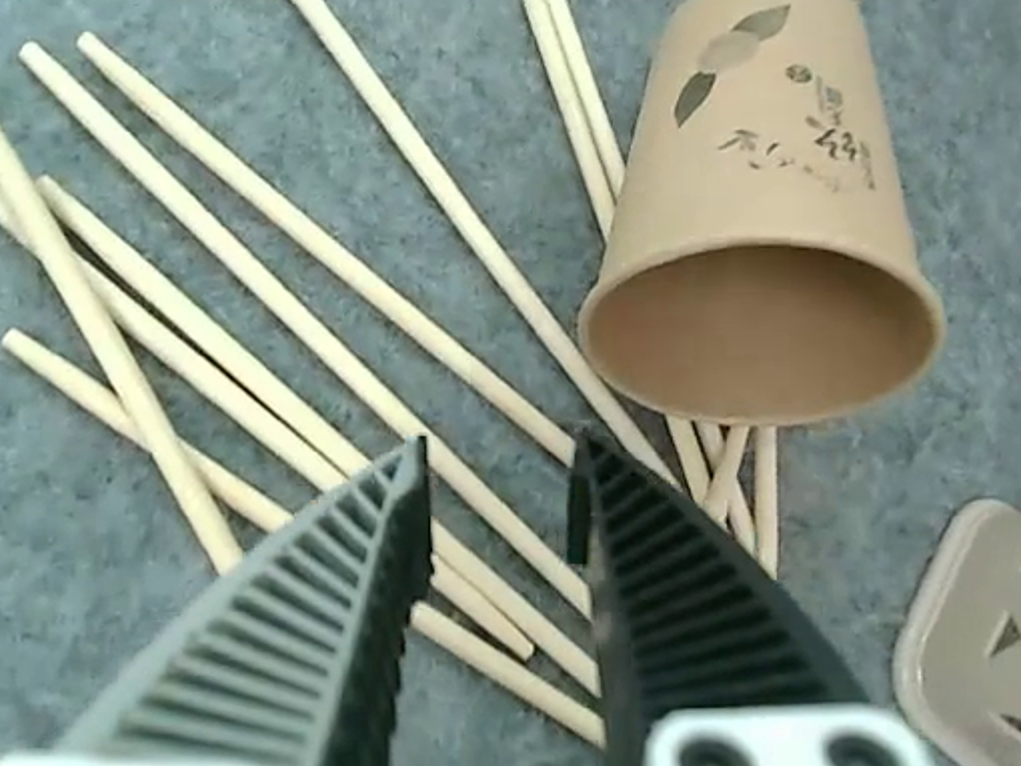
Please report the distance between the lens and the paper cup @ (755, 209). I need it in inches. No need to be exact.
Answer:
6in.
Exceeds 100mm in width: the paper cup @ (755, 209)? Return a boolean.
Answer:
False
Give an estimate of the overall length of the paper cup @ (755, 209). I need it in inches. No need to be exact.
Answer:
4in.
